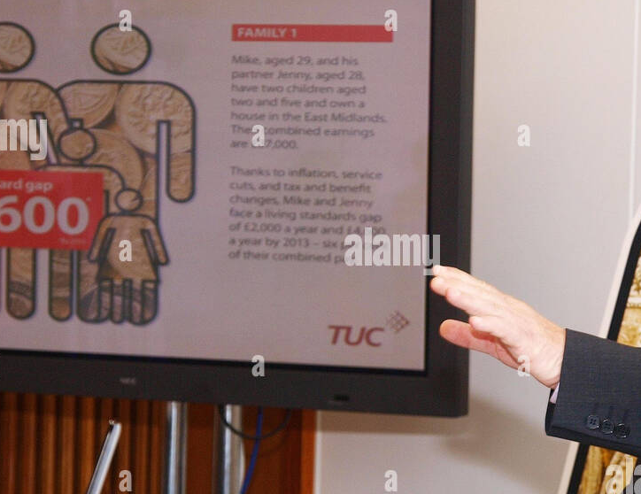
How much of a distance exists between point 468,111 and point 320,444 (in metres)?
1.12

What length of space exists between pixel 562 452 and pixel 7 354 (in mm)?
1389

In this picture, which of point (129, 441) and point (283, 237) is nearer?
point (283, 237)

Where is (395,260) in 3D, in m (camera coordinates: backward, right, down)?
(-2.85, 0.17, 0.03)

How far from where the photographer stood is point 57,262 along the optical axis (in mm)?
3061

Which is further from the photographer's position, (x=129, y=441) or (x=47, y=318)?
(x=129, y=441)

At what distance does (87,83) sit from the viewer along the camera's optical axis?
306 cm

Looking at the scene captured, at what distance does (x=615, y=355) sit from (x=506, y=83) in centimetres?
166

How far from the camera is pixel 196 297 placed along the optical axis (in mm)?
2973

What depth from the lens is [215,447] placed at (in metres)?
3.20

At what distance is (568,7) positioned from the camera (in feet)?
9.90

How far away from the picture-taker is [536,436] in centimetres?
302

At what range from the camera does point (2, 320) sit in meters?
3.09

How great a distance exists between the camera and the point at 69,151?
306 cm

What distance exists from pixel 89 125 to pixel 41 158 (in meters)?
0.15

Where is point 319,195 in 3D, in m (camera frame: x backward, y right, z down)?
(-2.90, 0.00, -0.12)

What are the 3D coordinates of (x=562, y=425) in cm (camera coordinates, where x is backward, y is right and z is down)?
(-158, 32, 23)

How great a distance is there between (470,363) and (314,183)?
0.65 m

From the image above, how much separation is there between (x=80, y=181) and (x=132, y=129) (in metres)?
0.18

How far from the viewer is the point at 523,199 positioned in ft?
10.1

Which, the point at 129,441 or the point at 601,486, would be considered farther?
the point at 129,441
